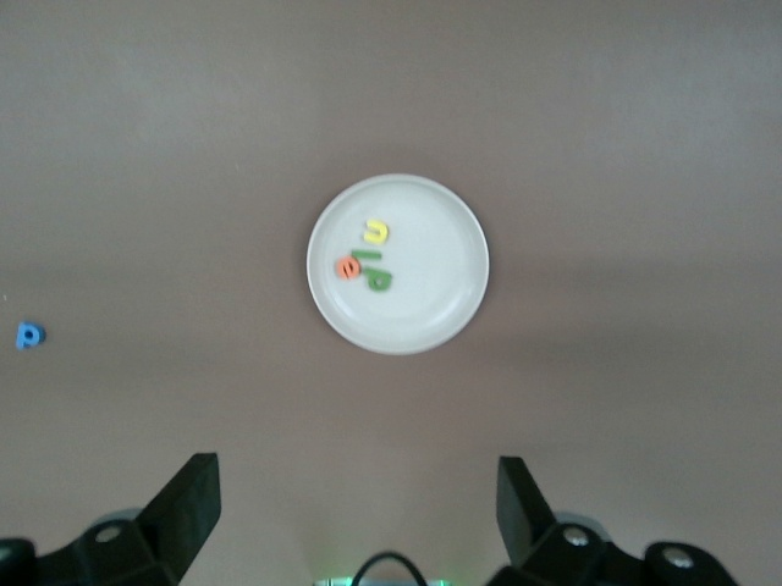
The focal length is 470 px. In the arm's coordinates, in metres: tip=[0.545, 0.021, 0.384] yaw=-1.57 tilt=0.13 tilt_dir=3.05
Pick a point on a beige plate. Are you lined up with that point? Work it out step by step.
Beige plate: at (397, 264)
Where the gripper would land: (384, 265)
Offset right in the image: about 0.015 m
Offset up in the image: about 0.001 m
Image right, in the arm's axes = (cos(yaw), sin(yaw)) = (cos(-1.57), sin(-1.57)) = (0.001, -1.000)
Image up, in the arm's axes = (-sin(yaw), cos(yaw)) = (1.000, 0.001)
Move = offset right * image right + offset up * image up = 0.015 * (0.001, -1.000) + 0.001 * (1.000, 0.001) = (0.001, -0.015) m
Target = tip + move = (0.545, 0.021) + (0.001, -0.015) = (0.546, 0.006) m
Length of the move = sqrt(0.001^2 + (-0.015)^2) = 0.015 m
Lined up (within 0.02 m)? 0.015 < 0.02, so yes
